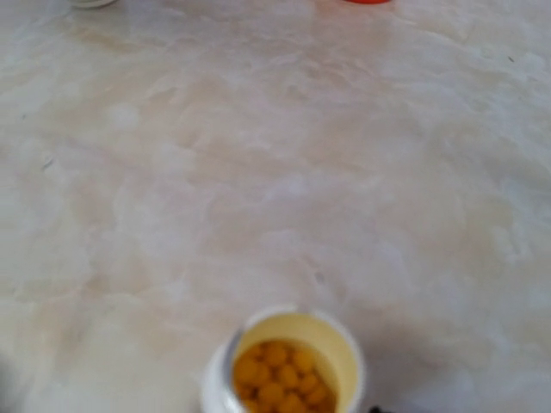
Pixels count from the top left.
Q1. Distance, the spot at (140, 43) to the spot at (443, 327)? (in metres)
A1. 0.188 m

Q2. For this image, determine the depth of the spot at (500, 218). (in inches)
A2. 5.7 in

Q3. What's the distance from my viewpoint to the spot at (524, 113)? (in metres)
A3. 0.186 m

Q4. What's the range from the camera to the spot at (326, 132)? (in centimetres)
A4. 17.0 cm

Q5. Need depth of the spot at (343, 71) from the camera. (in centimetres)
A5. 19.8 cm

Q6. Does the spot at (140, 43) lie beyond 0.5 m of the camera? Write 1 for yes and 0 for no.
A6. 0

